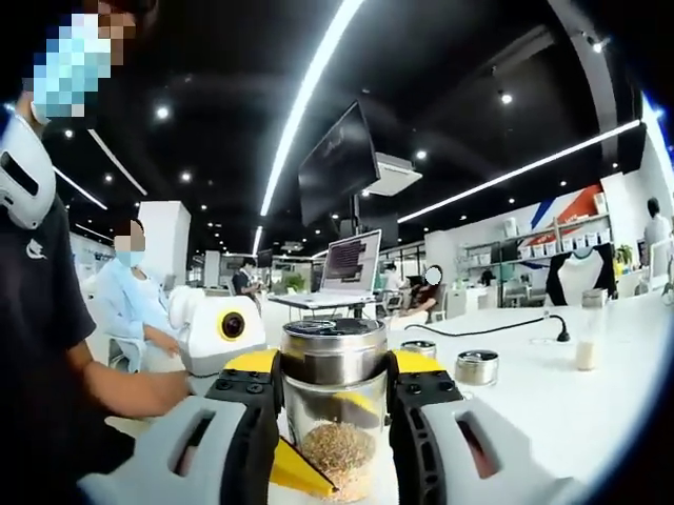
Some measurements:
### How far away does point (x=249, y=323) sit from the point where this was shot? Tell me briefly.
Point (x=249, y=323) lies at roughly 0.5 ft from the camera.

### How far away does point (x=256, y=156) sit from the point where this was shot? Tell me briefly.
Point (x=256, y=156) lies at roughly 10.6 ft from the camera.

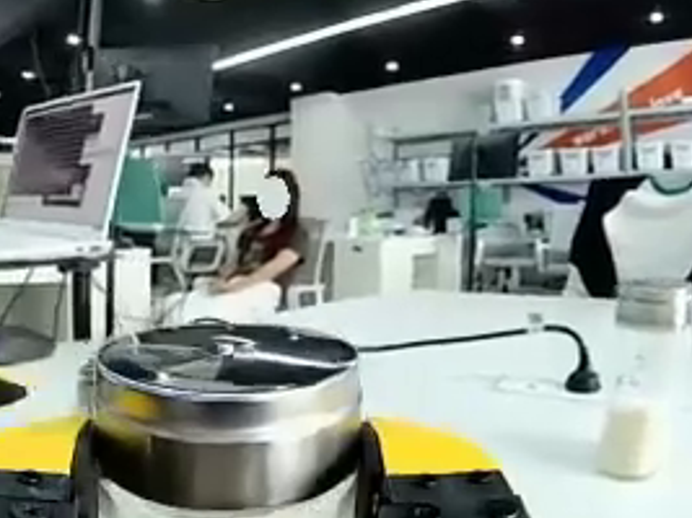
### How far away does point (x=610, y=208) sit from the point where this was shot? Tell me briefly.
Point (x=610, y=208) lies at roughly 3.8 ft from the camera.

### How far away does point (x=685, y=299) sit from the point where this was shot? Tell me briefly.
Point (x=685, y=299) lies at roughly 0.9 ft from the camera.

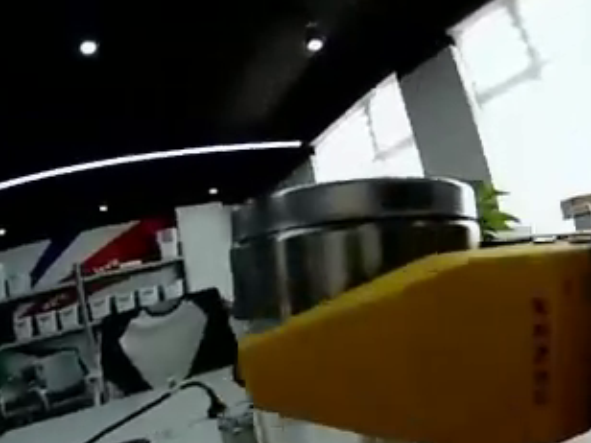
### How far away does point (x=419, y=156) sit from the point where this was shot? Tell me briefly.
Point (x=419, y=156) lies at roughly 10.3 ft from the camera.

### How far away does point (x=480, y=127) sit from the point where this was shot? Tell me briefly.
Point (x=480, y=127) lies at roughly 8.5 ft from the camera.

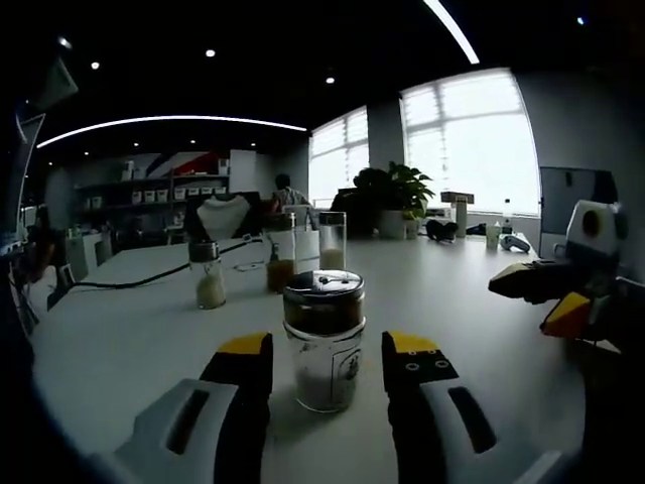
### How far away does point (x=478, y=164) sit from the point where this was shot? Tell me briefly.
Point (x=478, y=164) lies at roughly 6.0 ft from the camera.

### How far away does point (x=420, y=98) sit from the point where this was shot? Tell me briefly.
Point (x=420, y=98) lies at roughly 7.2 ft from the camera.

